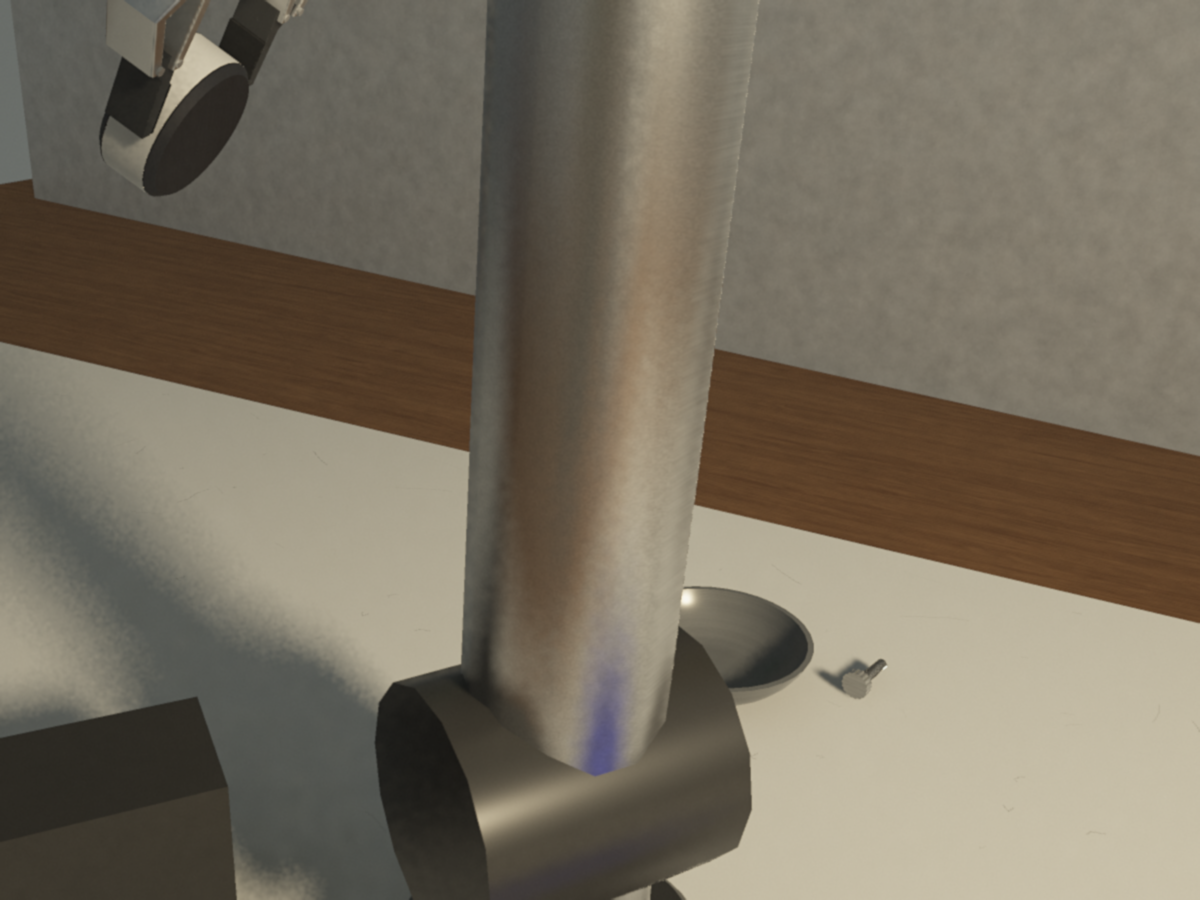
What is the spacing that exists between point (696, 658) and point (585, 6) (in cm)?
20.0

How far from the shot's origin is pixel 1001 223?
3.130 meters

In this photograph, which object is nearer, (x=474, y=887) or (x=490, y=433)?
(x=490, y=433)

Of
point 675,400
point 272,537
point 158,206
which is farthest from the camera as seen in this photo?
point 158,206

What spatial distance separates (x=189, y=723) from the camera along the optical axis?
17.10 inches

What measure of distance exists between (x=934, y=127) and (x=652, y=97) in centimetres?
310.0

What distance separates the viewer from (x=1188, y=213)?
9.518 feet

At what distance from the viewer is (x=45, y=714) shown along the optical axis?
1.838 feet

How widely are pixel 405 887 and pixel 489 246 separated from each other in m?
0.287

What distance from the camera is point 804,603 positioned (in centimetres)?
69.5

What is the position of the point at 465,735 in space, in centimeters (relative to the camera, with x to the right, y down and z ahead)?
(-3.7, 7.8, 33.3)

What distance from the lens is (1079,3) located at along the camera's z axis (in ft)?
9.461

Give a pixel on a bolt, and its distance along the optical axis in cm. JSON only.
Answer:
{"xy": [862, 679], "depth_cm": 60.1}

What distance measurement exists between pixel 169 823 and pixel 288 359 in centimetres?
307.8

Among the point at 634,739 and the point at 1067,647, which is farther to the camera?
the point at 1067,647

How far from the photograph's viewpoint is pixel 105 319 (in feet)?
11.859

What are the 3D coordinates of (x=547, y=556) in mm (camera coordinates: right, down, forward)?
(-13, 27, 311)

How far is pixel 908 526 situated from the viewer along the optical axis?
8.457 ft
